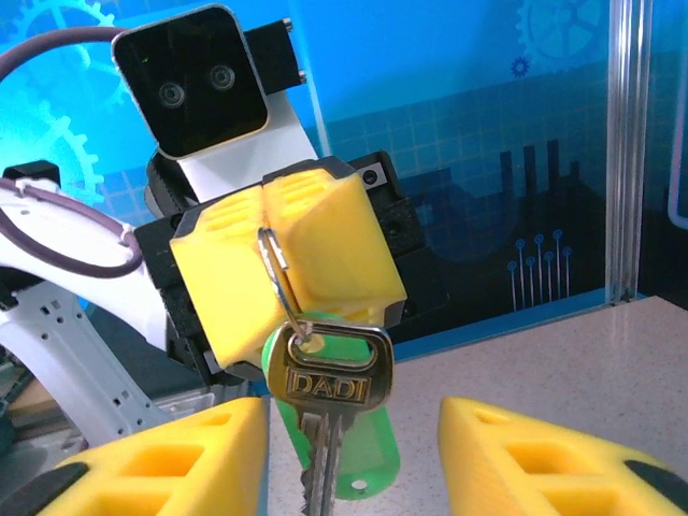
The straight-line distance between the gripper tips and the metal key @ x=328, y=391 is 0.015 m.
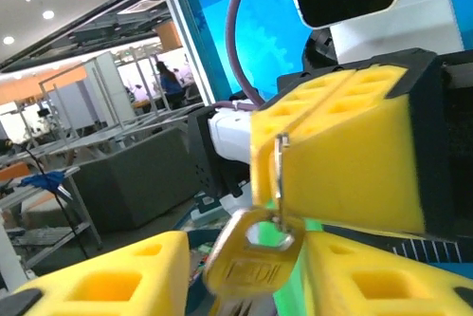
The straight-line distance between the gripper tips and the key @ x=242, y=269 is 0.006 m.
